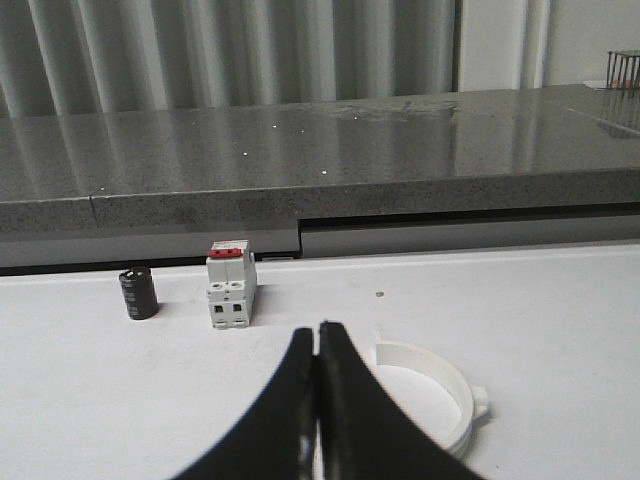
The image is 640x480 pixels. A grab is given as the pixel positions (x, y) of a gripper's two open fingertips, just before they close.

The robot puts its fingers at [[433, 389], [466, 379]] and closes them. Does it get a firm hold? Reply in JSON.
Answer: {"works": true}

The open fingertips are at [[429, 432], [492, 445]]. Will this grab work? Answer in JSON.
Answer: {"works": false, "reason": "off_balance"}

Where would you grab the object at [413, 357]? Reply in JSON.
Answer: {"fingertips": [[418, 386], [463, 369]]}

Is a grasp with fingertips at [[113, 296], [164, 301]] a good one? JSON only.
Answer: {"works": true}

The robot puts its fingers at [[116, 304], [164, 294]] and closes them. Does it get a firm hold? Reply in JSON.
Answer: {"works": true}

